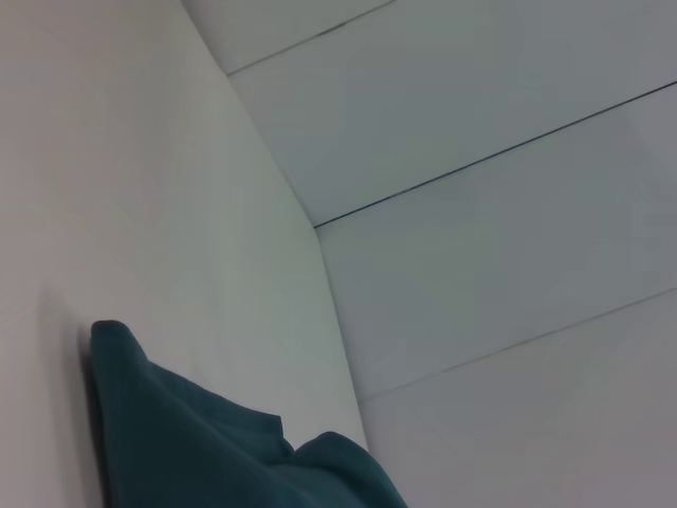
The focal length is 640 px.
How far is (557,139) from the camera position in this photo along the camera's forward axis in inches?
46.35

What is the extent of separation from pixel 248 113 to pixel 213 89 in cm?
16.6

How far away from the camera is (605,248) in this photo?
1.04 metres

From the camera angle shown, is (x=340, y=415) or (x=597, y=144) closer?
(x=340, y=415)

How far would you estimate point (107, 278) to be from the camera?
0.39 m

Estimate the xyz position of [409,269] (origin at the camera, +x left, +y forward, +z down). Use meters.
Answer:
(-0.139, 1.143, 0.019)

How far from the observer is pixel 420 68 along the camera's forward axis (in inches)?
40.36

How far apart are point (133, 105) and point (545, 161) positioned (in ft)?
2.71

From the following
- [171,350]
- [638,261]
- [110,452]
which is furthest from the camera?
[638,261]

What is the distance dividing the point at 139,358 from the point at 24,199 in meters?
0.10

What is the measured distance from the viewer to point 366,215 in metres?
1.24

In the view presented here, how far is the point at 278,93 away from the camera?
1012 mm

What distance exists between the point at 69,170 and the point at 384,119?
75.8 centimetres

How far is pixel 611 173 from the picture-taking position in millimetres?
1106

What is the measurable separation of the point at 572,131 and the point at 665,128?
14.9 cm

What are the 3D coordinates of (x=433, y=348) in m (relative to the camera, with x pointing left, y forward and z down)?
(-0.164, 1.042, 0.146)

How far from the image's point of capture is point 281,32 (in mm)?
937

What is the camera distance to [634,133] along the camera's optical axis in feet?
3.71

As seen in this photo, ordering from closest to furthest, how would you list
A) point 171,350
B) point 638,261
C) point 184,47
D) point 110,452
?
point 110,452
point 171,350
point 184,47
point 638,261

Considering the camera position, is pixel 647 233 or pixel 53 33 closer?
pixel 53 33

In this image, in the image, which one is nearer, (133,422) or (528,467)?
(133,422)

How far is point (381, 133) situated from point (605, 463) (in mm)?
612

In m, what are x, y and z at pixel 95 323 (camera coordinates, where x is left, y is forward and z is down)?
(0.125, 0.343, 0.034)
